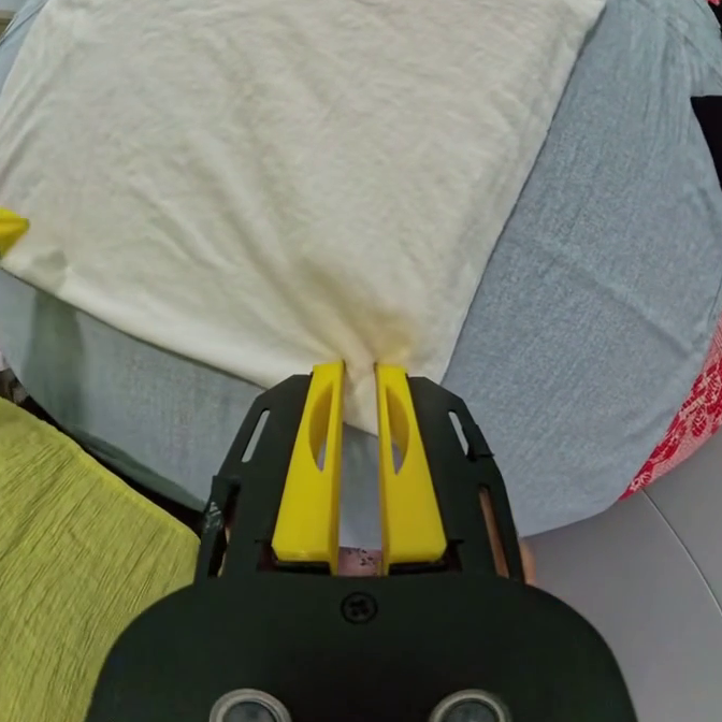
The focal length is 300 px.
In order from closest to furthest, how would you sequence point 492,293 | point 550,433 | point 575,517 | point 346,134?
point 346,134 < point 492,293 < point 550,433 < point 575,517

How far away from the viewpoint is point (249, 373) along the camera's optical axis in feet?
0.768

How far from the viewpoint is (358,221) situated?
19.0 cm

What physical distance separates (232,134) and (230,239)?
0.077m

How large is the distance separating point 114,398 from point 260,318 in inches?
8.15

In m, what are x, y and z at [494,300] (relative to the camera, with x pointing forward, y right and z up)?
(0.205, 0.097, 0.045)

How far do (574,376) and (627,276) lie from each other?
0.099 meters

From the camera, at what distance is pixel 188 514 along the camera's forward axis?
31.9 centimetres

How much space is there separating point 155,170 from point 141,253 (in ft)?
0.222

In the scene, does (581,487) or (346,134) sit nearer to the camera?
(346,134)

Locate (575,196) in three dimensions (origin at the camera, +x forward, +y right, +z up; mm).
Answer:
(170, 156, 124)

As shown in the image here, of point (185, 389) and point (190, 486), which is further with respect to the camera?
point (190, 486)

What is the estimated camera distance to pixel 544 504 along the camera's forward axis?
10.99 inches

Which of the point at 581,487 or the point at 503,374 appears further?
the point at 581,487

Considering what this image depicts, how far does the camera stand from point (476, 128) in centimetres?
15.8

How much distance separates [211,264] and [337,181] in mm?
110

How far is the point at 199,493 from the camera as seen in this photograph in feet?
0.988

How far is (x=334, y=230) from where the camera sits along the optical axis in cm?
19.3

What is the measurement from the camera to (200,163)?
0.176 m

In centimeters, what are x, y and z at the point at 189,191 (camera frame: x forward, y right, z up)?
(18.4, -12.7, 12.7)

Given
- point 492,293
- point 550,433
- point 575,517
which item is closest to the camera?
point 492,293

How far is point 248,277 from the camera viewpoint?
208 mm

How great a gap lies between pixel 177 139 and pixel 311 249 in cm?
14.2
